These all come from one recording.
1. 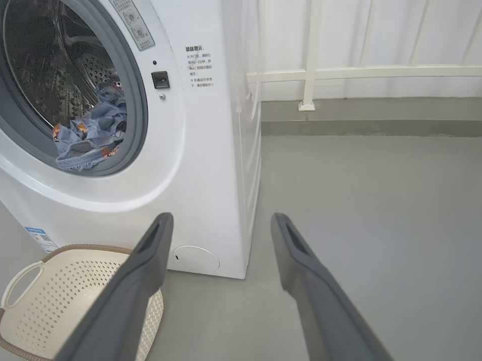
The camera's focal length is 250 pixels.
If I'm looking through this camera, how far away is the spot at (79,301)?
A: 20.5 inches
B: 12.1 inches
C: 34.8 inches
A
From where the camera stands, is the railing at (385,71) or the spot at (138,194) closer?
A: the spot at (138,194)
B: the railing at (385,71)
A
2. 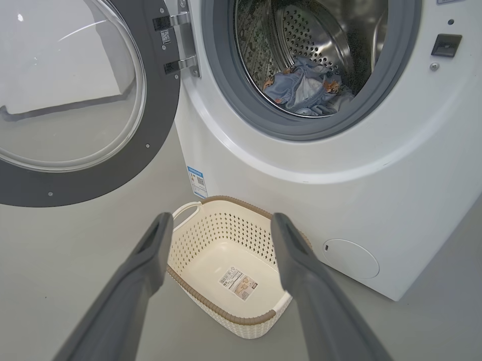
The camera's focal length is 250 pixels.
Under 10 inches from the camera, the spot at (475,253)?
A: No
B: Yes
A
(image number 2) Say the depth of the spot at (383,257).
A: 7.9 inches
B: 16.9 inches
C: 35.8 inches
B
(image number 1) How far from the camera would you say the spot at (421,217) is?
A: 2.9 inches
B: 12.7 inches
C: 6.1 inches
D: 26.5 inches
D
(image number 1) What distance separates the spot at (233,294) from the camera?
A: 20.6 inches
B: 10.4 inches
A
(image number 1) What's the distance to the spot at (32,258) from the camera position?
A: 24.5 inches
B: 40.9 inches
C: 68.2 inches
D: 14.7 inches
A
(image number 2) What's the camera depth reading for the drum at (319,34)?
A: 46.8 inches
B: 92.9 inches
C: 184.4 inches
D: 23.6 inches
D
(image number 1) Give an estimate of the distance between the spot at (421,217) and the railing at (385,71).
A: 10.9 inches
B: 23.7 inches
B
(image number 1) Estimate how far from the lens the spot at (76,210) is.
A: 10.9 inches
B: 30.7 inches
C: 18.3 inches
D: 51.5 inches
C
